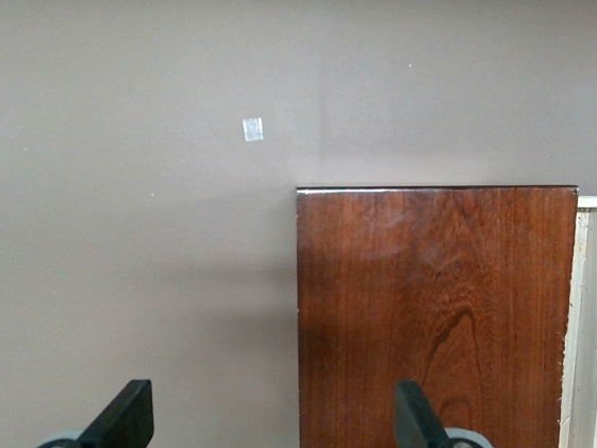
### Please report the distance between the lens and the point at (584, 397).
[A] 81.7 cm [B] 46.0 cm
B

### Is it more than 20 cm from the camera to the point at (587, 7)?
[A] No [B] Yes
B

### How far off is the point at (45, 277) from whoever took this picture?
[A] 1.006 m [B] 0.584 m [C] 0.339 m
B

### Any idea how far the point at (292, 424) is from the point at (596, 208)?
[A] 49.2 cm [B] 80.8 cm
A

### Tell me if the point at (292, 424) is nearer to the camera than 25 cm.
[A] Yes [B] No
B

